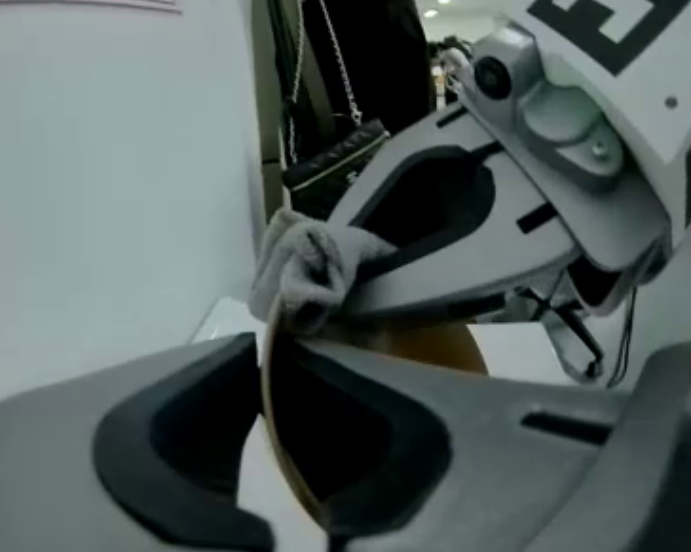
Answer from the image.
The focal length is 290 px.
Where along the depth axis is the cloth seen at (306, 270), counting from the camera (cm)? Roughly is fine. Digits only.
10
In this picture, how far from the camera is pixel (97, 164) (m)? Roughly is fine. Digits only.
0.16
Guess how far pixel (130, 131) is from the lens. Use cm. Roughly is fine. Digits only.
18
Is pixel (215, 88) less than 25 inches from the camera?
Yes.
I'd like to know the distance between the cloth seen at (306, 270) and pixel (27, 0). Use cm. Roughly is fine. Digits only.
26
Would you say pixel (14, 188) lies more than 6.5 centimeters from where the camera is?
Yes.
